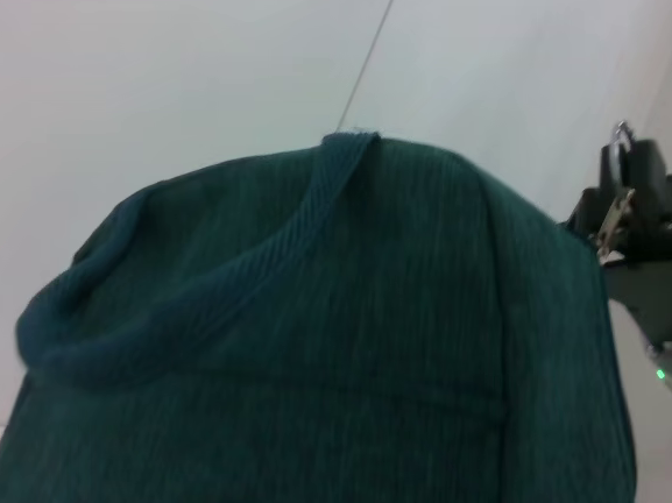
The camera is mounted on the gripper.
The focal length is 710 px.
quick q: the surface at (602,64) under 590 mm from the cam? Yes or no?
Answer:
No.
Report the point-to-point distance between the surface at (580,65) and the surface at (213,34). No need to be exact.
Answer:
714 mm.
Please tell me the depth of the surface at (571,52) as seen from the camera. No need to be exact.
Answer:
1012 mm.
quick q: the surface at (275,147) under 900 mm from the cam? Yes or no?
Answer:
Yes.
From the viewpoint of this shot, is the surface at (656,86) under 2400 mm away? Yes or no?
Answer:
Yes.
From where this photo was taken, how far away is the surface at (179,91)? No need to be exact.
Answer:
499 mm.
